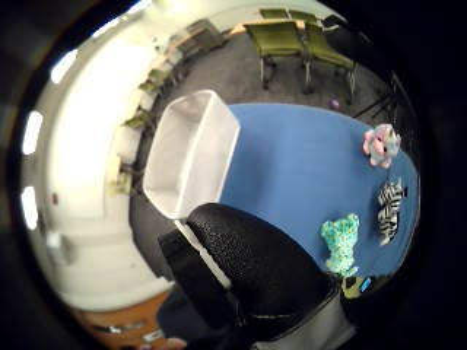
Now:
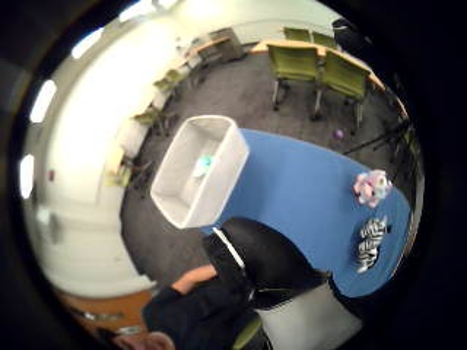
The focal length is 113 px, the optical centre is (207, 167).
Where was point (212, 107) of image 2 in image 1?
hidden
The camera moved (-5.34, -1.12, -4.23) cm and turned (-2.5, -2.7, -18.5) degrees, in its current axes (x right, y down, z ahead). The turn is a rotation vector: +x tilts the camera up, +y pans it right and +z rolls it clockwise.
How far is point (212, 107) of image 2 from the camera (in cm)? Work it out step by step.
Match in image 1: hidden, so can't triangulate
Depth ≈ 177.1 cm
